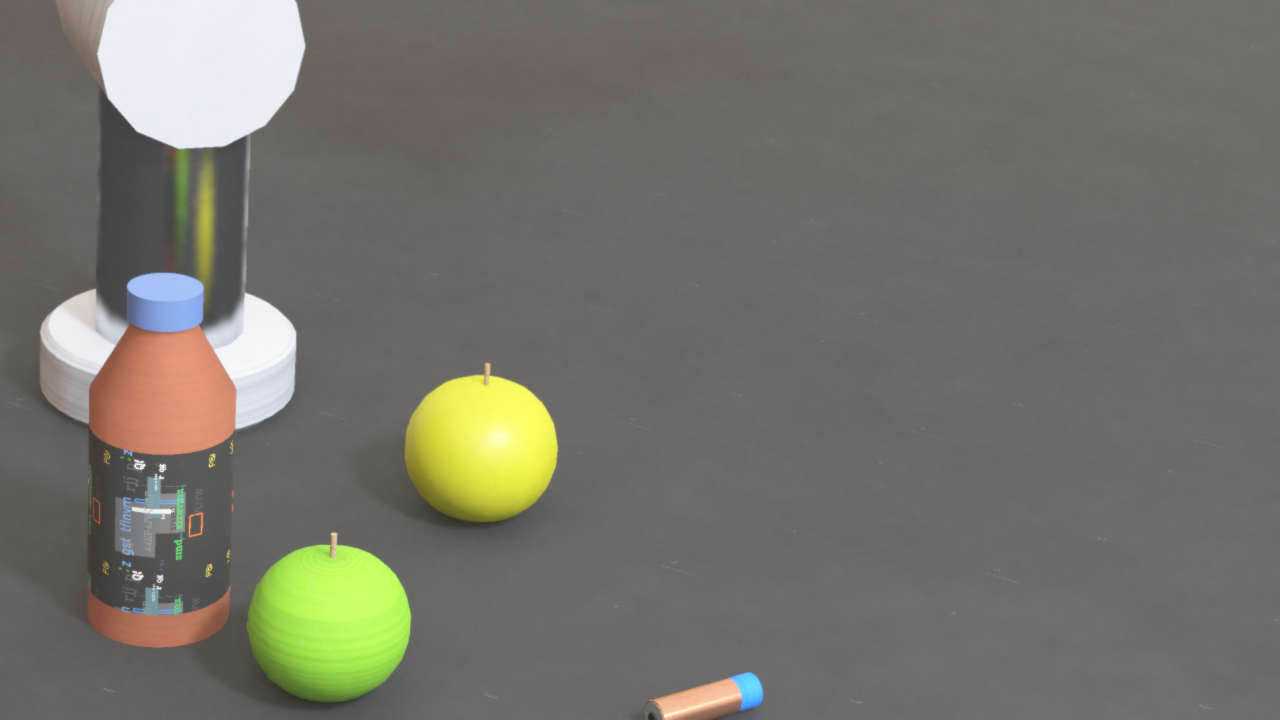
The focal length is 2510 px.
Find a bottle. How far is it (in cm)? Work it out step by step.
Position in the image: (161, 473)
Edges: (158, 646), (165, 273)
Size in pixels = √((165 − 158)² + (646 − 273)²) = 373 px
Actual size ≈ 15.5 cm
Depth = focal length × actual size ÷ size in pixels = 2510 × 15.5 ÷ 373 = 104.3 cm
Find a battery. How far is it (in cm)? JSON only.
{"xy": [708, 700], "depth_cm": 101.4}
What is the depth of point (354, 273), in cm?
142.8
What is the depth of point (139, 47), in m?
1.132
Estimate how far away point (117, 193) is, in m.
1.191
